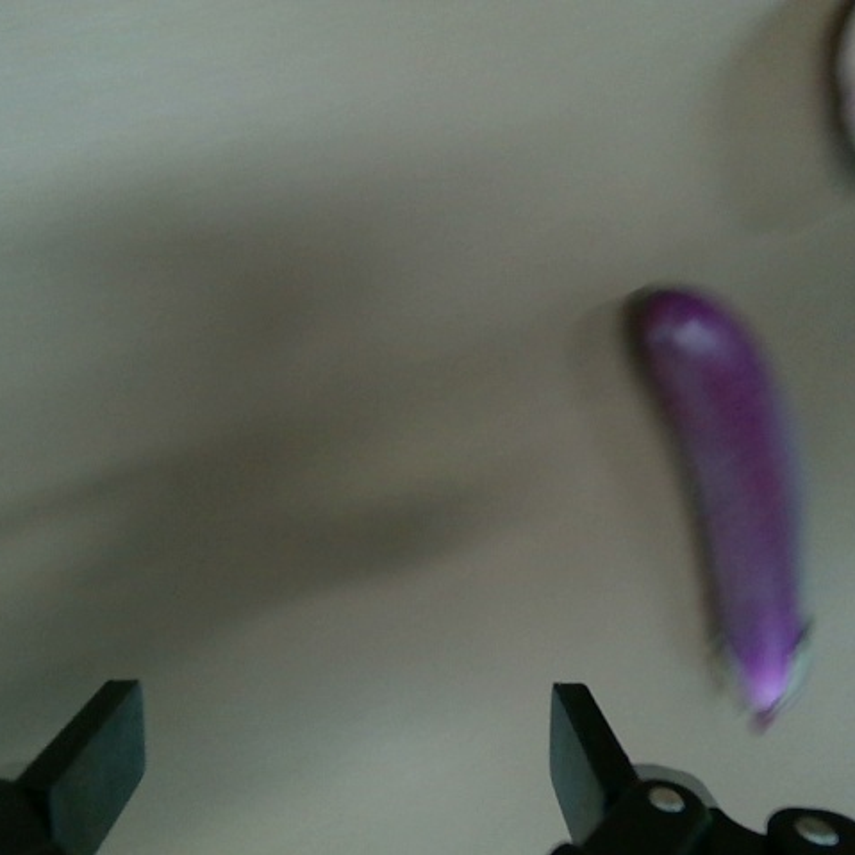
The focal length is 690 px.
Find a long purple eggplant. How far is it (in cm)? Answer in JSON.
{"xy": [702, 361], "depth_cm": 23.8}
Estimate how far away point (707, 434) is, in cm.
25.5
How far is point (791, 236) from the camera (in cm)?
26.2
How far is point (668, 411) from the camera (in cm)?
27.5
